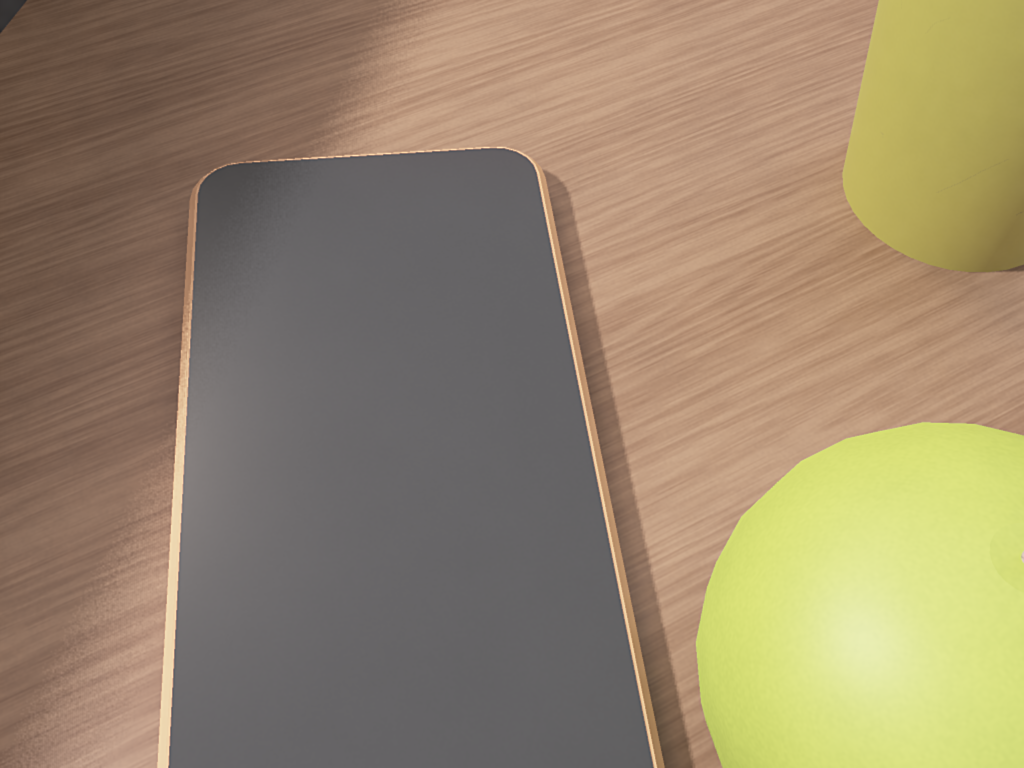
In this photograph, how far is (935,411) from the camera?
0.761ft

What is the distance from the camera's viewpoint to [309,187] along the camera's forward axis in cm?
25.2

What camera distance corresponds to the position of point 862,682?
0.138m

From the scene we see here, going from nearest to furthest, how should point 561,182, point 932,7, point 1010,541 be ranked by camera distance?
point 1010,541, point 932,7, point 561,182

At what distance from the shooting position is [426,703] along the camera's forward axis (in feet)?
0.604

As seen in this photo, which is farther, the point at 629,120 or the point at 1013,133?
the point at 629,120

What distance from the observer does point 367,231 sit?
0.804 ft

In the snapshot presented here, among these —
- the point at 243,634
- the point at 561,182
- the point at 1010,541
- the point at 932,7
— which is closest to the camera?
the point at 1010,541

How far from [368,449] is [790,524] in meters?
0.086

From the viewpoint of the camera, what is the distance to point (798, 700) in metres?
0.143

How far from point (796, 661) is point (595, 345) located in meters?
0.106

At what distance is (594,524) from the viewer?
20.5 centimetres

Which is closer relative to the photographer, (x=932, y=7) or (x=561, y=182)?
(x=932, y=7)

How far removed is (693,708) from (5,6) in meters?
0.240

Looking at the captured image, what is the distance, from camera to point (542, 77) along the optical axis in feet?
0.951

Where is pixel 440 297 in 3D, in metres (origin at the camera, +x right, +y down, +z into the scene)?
(-0.014, -0.018, 0.235)

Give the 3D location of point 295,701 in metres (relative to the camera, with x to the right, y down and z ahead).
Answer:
(-0.034, 0.050, 0.184)

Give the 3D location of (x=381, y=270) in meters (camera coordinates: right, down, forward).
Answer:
(-0.027, -0.023, 0.239)

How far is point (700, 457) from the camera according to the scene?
22.4cm

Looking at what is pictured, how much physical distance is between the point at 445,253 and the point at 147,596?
0.090 meters

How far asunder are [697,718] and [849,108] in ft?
0.537

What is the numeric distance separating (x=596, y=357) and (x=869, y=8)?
144mm

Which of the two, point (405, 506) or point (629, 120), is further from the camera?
point (629, 120)
